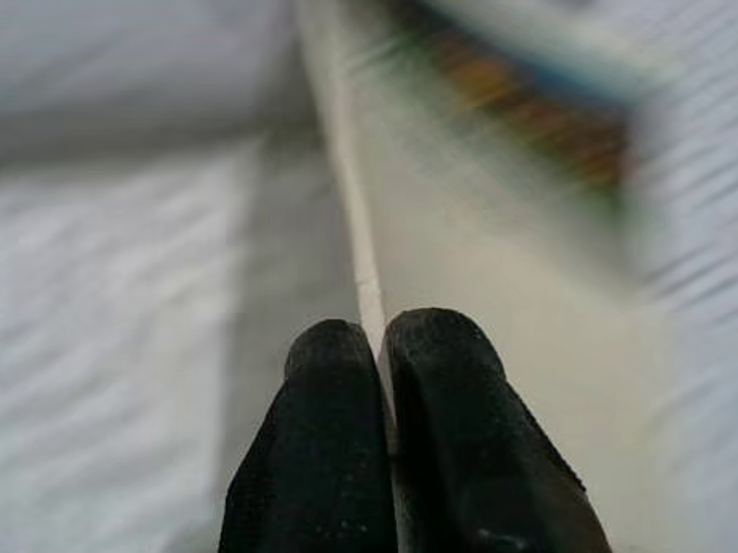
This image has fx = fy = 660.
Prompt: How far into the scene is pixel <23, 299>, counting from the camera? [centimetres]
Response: ~21.9 centimetres

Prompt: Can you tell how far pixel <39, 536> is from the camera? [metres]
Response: ~0.197 metres

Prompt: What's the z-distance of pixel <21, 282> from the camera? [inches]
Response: ~8.6 inches

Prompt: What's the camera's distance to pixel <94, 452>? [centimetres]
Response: ~21.0 centimetres

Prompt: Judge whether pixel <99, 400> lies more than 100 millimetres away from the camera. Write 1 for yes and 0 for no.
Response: 1

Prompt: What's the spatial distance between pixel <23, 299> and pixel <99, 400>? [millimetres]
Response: ~44 millimetres

